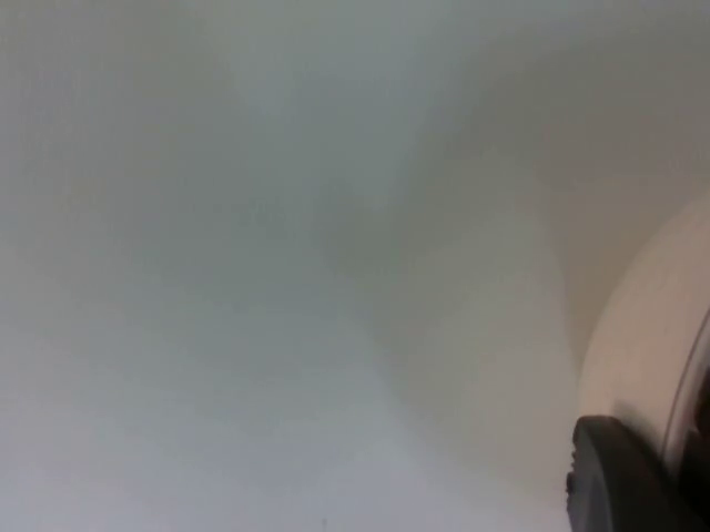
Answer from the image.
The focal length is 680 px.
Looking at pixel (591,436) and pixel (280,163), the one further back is pixel (280,163).
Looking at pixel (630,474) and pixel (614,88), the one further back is pixel (614,88).
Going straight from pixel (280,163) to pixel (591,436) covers 9.4 cm.
